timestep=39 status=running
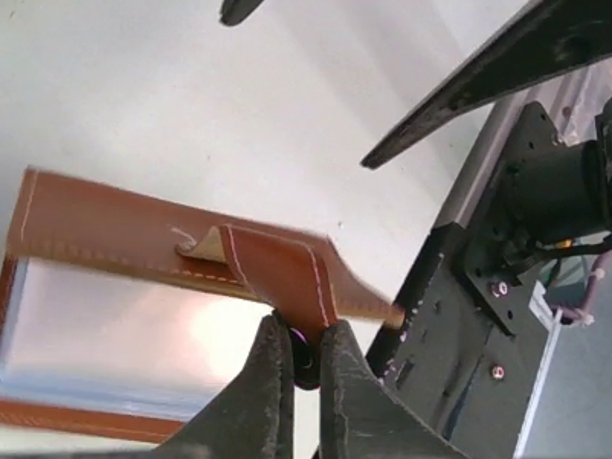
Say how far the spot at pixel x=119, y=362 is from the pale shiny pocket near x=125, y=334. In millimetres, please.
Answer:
~11 millimeters
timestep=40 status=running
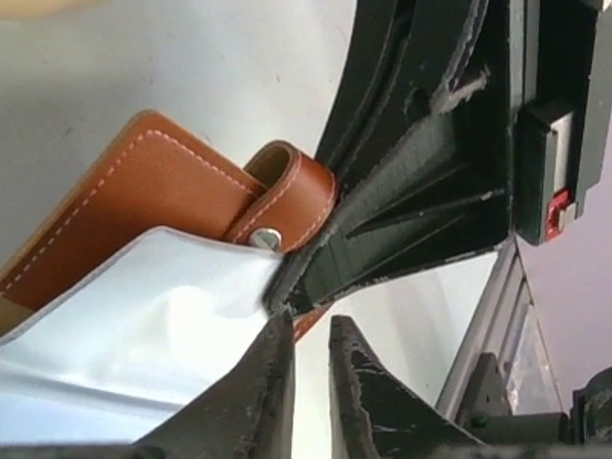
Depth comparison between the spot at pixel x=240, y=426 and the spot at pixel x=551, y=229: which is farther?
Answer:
the spot at pixel x=551, y=229
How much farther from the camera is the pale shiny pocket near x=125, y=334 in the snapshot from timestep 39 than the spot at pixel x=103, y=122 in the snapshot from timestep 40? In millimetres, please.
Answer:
36 millimeters
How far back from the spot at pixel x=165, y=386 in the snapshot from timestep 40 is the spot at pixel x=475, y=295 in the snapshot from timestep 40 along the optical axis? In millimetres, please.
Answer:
~353 millimeters
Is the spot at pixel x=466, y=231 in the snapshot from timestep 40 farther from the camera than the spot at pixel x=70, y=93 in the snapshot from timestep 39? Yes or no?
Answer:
no
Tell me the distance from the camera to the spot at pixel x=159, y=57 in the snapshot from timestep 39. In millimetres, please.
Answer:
~306 millimeters
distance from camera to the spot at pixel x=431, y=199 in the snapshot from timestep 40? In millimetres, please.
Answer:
~196 millimeters
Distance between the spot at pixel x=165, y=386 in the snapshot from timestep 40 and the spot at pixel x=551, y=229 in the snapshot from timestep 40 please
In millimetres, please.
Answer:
~126 millimeters
